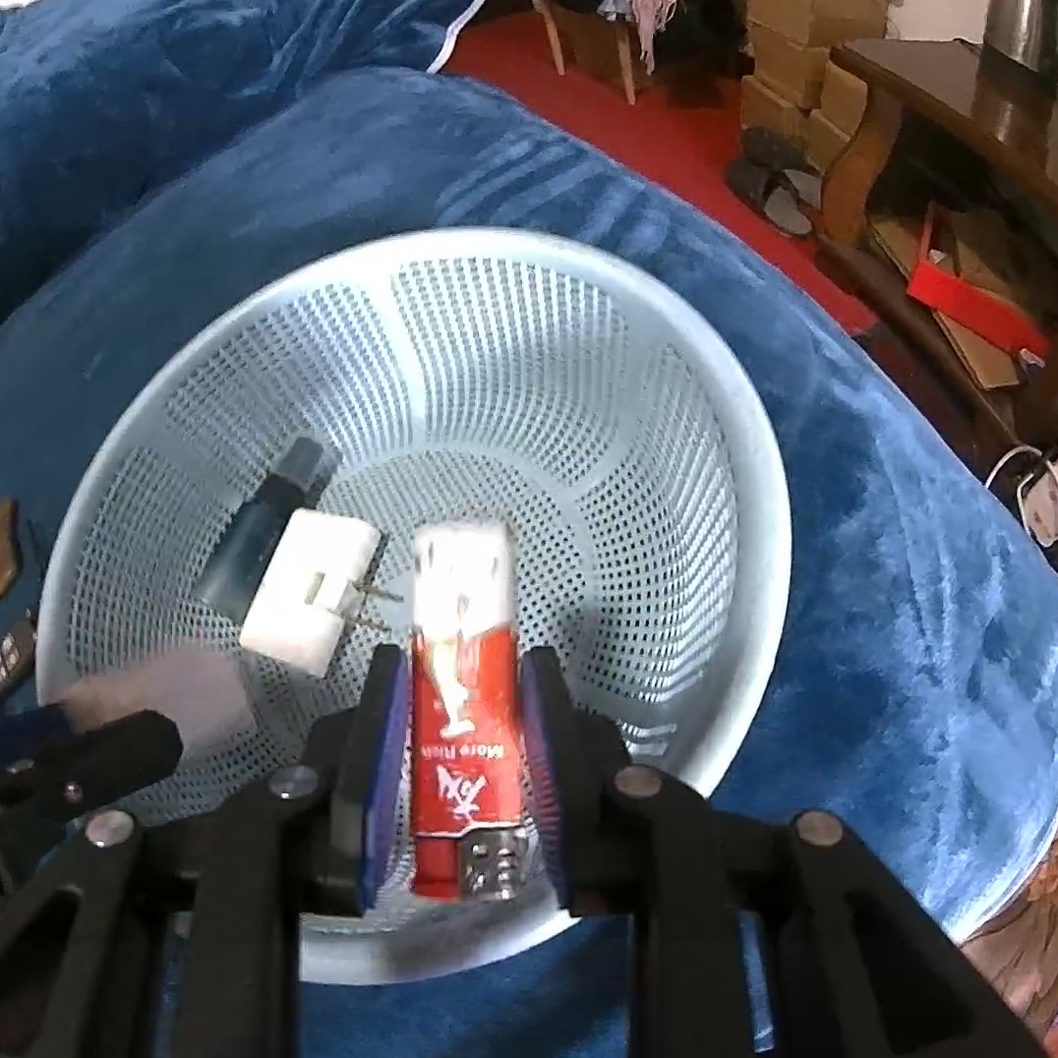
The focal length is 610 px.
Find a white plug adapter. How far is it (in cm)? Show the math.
Pixel: (311, 590)
Opposite edges: (279, 664), (344, 516)
Apparent size = √((344 - 279)² + (664 - 516)²) = 162 px
Actual size ≈ 6.6 cm
Distance from the camera = focal length × actual size / apparent size = 610 × 6.6 / 162 = 24.9 cm
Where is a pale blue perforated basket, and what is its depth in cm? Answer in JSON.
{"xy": [710, 409], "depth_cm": 15.7}
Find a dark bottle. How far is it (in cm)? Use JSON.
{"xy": [261, 526], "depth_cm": 25.7}
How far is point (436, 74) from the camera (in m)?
0.543
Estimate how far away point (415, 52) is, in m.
0.571
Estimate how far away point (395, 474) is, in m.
0.270
